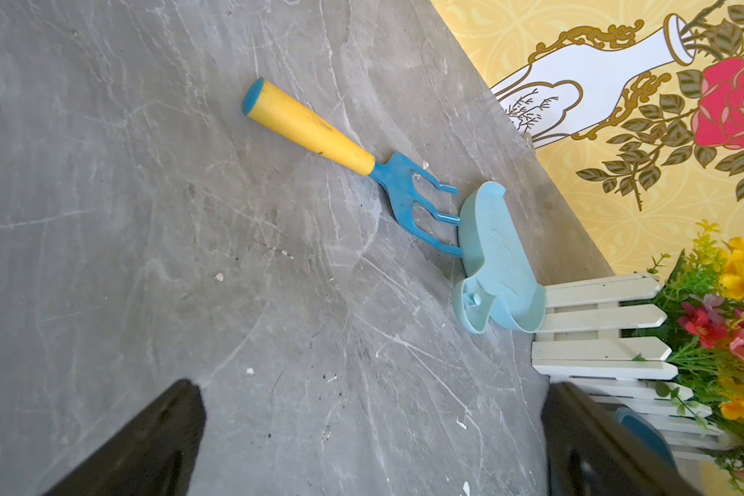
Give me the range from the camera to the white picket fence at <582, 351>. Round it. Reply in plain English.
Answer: Looking through the camera, the white picket fence at <582, 351> is about 35 cm away.
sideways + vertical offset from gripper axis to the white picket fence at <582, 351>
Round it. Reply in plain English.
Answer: The in-plane displacement from the gripper axis to the white picket fence at <582, 351> amounts to 21 cm to the right and 19 cm down.
